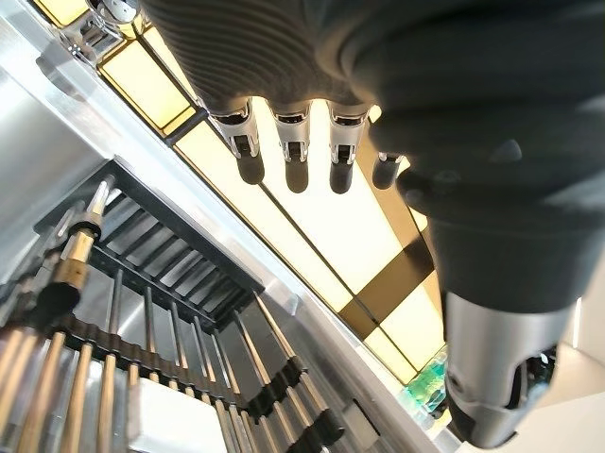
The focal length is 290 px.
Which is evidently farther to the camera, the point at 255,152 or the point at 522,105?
the point at 255,152

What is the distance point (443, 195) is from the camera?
0.06 m

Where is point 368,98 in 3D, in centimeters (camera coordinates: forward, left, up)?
(6.5, -1.3, 3.2)

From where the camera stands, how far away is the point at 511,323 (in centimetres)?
6.8

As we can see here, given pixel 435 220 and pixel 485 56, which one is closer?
pixel 485 56

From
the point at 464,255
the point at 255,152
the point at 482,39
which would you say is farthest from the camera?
the point at 255,152

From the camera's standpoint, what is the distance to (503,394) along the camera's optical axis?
0.08 meters

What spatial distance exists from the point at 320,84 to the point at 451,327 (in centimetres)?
7.6

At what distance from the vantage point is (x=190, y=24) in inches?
2.60

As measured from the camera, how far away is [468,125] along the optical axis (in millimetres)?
51

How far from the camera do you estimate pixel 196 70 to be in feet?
0.27

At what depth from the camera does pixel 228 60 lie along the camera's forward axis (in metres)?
0.07

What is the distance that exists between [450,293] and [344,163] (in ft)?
0.39

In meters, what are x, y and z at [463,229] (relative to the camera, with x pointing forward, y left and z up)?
(0.062, -0.032, 0.003)

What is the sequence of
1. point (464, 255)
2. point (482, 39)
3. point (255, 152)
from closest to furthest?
point (482, 39) < point (464, 255) < point (255, 152)

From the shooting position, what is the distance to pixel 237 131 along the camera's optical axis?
13.4 cm

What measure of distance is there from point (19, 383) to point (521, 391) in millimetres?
196

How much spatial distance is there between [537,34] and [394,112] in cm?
2.4

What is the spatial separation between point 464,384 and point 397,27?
0.09 m

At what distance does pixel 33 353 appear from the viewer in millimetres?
148

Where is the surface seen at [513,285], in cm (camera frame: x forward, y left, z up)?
(6.2, -4.3, -0.9)

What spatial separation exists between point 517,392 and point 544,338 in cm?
2.3

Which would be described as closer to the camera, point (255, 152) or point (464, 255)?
point (464, 255)
